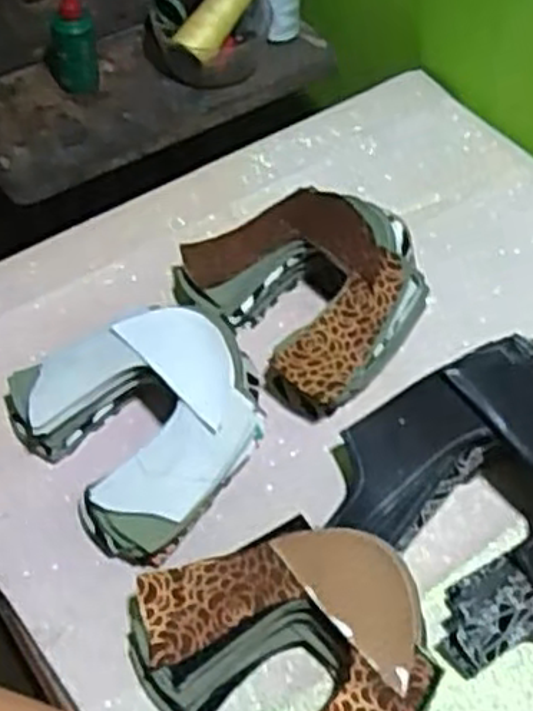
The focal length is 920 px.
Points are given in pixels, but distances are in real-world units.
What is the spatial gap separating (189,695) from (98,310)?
12.45 inches

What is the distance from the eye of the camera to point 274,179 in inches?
32.99

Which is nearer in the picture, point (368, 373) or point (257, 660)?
point (257, 660)

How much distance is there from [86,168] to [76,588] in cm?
42.4

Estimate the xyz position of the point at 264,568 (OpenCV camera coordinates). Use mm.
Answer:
(-2, 130, 568)

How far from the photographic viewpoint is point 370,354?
0.670 m

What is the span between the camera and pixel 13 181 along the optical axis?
85.0 cm

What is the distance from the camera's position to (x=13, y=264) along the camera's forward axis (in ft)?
2.548

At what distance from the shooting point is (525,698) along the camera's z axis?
0.569 metres

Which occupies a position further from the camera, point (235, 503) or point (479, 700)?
point (235, 503)

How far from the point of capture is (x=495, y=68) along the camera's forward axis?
946mm

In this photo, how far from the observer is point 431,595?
2.007 ft

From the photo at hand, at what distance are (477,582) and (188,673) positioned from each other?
193mm

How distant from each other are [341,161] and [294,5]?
0.704 feet

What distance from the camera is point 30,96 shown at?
90.4 centimetres

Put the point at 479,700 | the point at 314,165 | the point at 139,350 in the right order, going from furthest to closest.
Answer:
the point at 314,165 > the point at 139,350 > the point at 479,700

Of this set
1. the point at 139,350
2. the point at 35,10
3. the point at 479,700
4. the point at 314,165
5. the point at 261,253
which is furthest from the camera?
the point at 35,10

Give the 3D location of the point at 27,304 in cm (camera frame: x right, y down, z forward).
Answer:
(-19.1, -4.1, 73.2)

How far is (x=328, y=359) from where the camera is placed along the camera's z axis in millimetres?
667

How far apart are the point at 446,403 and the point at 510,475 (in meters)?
0.076

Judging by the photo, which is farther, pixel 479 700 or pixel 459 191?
pixel 459 191

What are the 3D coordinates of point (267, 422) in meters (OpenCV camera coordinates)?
(0.000, 0.048, 0.674)

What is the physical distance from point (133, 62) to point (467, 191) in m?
0.371
